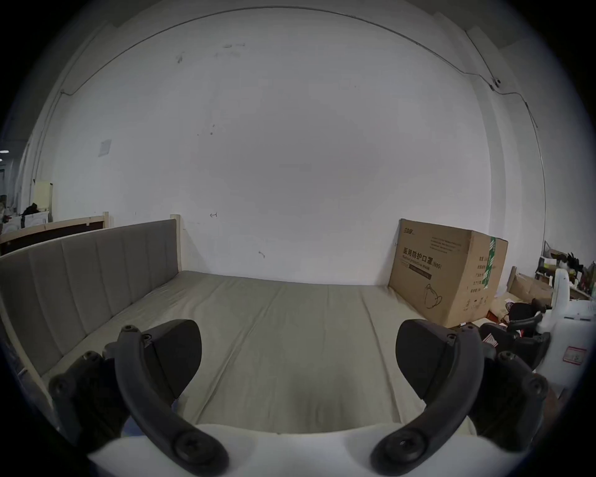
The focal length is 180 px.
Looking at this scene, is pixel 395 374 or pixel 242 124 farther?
pixel 242 124

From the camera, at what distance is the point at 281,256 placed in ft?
3.62

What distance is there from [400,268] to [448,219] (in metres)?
0.64

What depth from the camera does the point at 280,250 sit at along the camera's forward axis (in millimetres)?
1098

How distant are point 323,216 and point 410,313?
0.76 m

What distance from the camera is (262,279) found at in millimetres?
1120

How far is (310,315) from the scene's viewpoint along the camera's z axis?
0.75 meters

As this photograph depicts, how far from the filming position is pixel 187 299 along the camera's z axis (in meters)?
0.72

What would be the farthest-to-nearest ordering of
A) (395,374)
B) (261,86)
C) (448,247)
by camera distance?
(261,86), (448,247), (395,374)

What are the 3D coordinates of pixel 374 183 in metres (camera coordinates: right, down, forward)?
(0.501, -0.370, 1.062)

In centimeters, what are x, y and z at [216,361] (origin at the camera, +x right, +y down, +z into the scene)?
(-24.7, 36.9, 41.2)

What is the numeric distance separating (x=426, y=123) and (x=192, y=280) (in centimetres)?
206.5

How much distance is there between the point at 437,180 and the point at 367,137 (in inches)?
26.33

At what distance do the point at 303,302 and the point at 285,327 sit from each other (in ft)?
0.80

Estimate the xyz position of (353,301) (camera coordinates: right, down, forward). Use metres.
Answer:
(0.307, 0.344, 0.916)

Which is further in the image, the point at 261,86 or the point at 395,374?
the point at 261,86

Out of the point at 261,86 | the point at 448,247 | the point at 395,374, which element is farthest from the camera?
the point at 261,86

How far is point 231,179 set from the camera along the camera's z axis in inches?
39.56

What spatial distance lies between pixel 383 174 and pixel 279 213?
0.74 metres

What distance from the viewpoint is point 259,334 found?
58.4cm

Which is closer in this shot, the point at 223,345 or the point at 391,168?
the point at 223,345

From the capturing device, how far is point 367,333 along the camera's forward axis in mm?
628

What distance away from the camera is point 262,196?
1.04m
